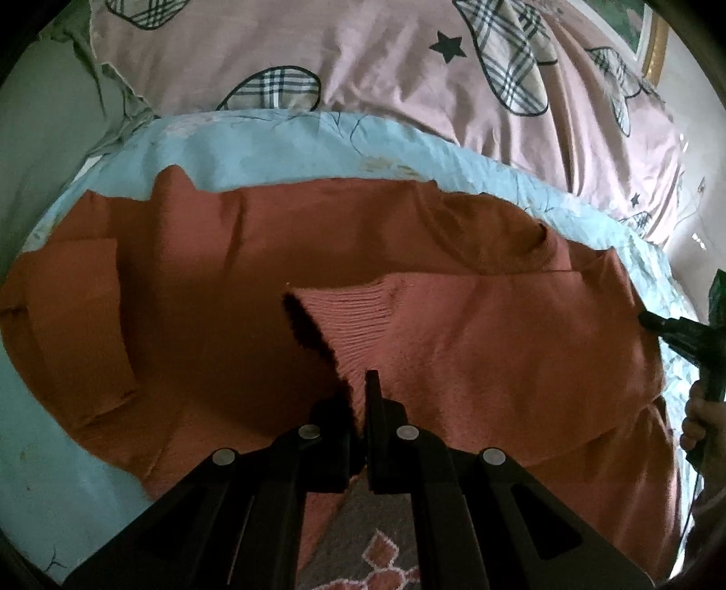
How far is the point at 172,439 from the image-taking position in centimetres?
10.1

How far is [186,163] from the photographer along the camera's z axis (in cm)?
20.4

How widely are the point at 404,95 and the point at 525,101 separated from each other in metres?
0.180

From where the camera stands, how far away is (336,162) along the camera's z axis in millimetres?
249

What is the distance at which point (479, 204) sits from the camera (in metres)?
0.232

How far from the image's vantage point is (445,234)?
21.9 cm

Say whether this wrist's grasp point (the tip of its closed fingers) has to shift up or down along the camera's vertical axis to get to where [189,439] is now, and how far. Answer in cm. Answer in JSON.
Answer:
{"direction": "down", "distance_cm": 2.9}

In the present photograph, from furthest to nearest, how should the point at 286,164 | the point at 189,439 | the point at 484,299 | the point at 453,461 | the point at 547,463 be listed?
the point at 286,164
the point at 484,299
the point at 547,463
the point at 189,439
the point at 453,461

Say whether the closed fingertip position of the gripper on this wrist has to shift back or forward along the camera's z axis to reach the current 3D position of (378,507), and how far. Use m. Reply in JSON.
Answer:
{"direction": "back", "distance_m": 0.024}

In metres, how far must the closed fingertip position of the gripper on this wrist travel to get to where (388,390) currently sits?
0.023

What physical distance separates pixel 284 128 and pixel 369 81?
128 millimetres

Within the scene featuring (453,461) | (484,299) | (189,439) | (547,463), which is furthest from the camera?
(484,299)

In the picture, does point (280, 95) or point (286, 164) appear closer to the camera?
point (286, 164)

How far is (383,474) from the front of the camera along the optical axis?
0.069 metres

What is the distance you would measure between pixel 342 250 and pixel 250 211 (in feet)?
0.230

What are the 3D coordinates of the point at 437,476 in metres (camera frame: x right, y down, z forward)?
(0.021, 0.045, 0.062)

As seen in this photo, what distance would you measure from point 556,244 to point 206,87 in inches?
18.76

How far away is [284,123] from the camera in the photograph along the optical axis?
265mm

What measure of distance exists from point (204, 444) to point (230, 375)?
3.7cm

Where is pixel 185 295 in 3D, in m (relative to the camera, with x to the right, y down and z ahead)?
(-0.094, -0.006, 0.134)

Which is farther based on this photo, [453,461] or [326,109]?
[326,109]

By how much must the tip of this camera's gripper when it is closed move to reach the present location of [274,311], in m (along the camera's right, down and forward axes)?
(-0.045, -0.032, 0.018)

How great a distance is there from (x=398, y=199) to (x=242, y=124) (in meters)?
0.205

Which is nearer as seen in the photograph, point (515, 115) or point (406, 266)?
point (406, 266)

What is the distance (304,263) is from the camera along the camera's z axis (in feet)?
0.571

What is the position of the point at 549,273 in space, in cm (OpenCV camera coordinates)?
(19.0, -3.2, 23.0)

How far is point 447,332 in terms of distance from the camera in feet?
0.578
